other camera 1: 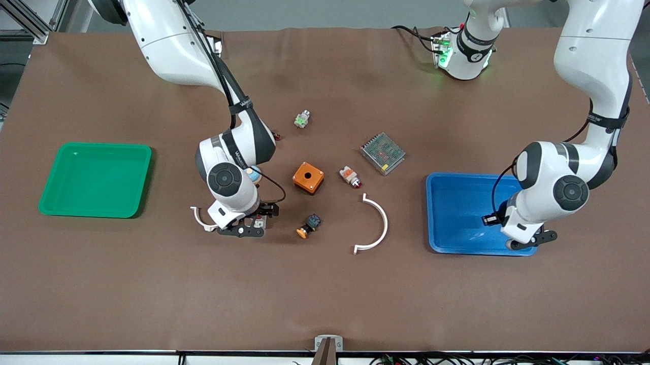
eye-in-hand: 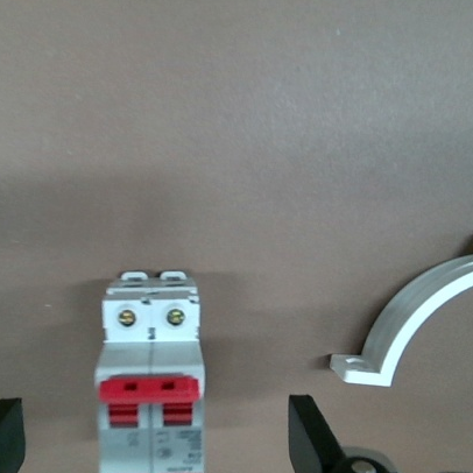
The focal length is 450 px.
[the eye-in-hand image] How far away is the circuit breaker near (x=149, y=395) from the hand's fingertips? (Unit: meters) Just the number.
0.025
